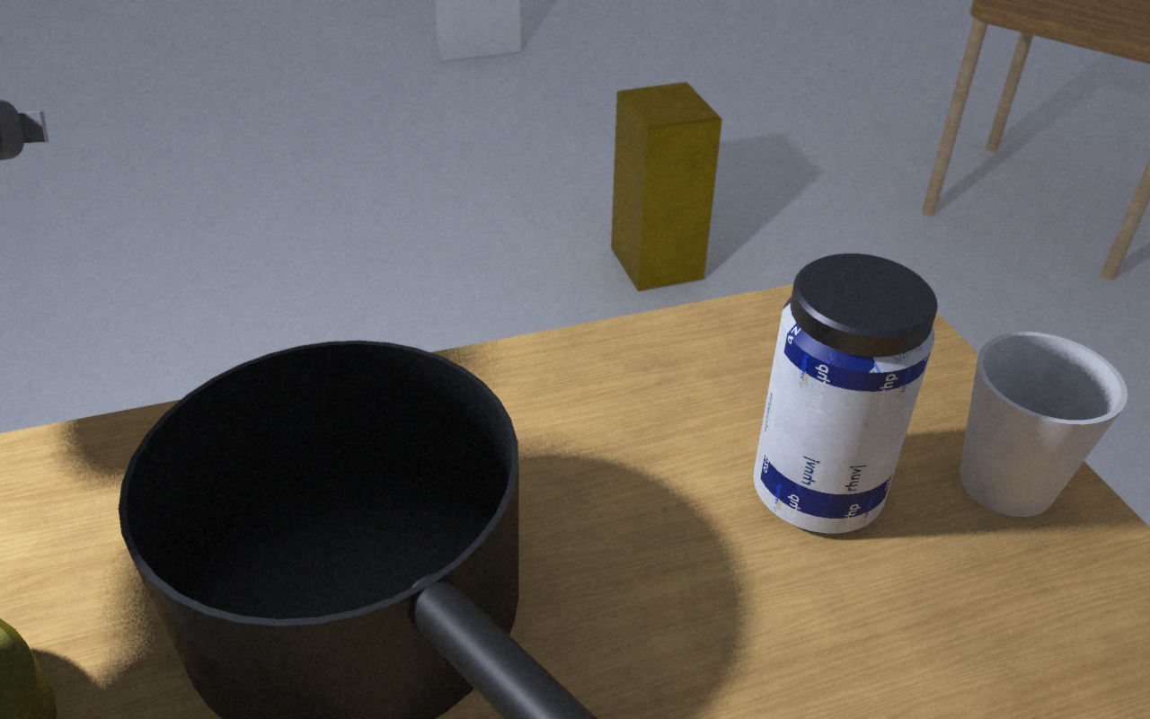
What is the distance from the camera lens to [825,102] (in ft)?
8.525

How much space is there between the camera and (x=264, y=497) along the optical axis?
0.532 metres

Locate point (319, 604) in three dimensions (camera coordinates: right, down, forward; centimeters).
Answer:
(-12.5, 12.0, 48.7)

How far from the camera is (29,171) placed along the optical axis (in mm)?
2280

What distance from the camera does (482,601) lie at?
42.5 cm

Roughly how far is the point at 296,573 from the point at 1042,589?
14.84 inches

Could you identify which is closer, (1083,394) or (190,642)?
(190,642)

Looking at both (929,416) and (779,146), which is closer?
(929,416)

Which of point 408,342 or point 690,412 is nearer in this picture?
point 690,412

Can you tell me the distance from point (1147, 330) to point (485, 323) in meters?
1.241

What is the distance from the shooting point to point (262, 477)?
0.525 meters

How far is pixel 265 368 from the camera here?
491mm

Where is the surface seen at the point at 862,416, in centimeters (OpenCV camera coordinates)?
(13.5, 2.7, 46.8)

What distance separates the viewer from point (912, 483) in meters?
0.558

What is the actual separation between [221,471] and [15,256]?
5.937 ft

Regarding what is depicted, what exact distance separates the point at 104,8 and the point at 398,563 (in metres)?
3.118

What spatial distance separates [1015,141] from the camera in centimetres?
243.9
